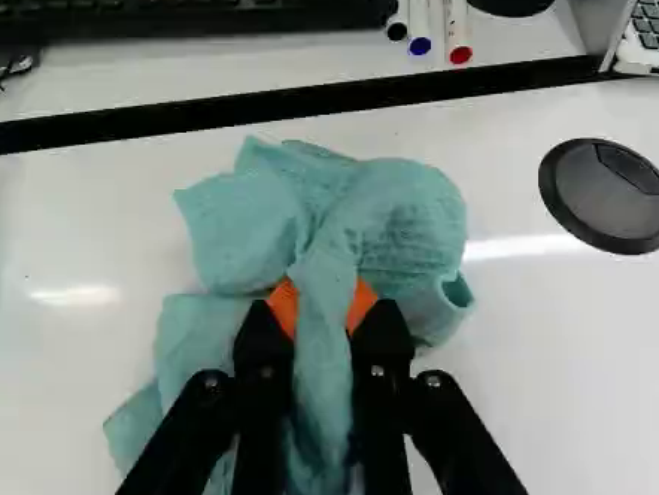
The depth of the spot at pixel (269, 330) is 5 in.
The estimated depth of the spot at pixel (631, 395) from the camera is 8 in.
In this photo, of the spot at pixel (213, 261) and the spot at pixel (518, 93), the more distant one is the spot at pixel (518, 93).
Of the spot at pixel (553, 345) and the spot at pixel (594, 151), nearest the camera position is the spot at pixel (553, 345).
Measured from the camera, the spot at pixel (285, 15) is 11 in away.
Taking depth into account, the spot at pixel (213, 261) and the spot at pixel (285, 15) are 8 in apart.
